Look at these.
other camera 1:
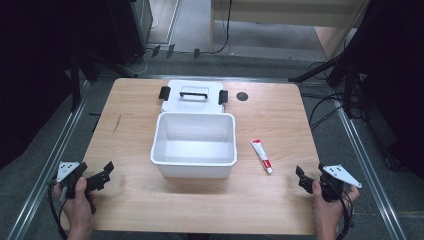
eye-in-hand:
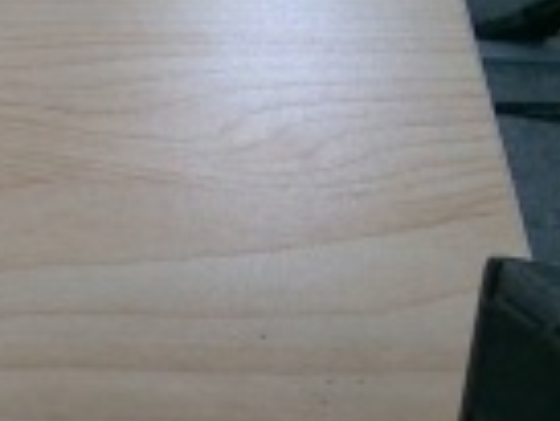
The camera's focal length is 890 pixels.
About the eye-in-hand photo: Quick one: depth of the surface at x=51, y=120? Roughly 18.1 cm from the viewpoint.
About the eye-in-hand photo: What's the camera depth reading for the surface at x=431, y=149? The surface at x=431, y=149 sits about 18.6 cm away.
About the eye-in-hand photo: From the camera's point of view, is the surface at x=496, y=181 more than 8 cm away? yes
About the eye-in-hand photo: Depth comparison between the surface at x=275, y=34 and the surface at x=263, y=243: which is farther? Farther: the surface at x=275, y=34
